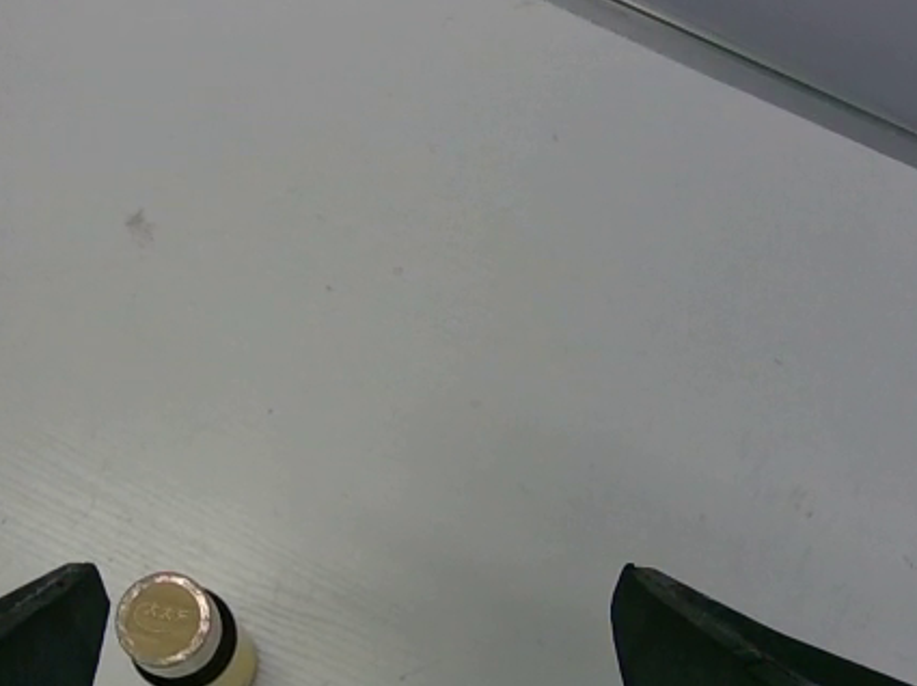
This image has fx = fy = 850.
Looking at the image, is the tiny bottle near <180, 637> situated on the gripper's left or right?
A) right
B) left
B
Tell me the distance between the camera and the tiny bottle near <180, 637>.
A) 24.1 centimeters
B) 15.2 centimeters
A
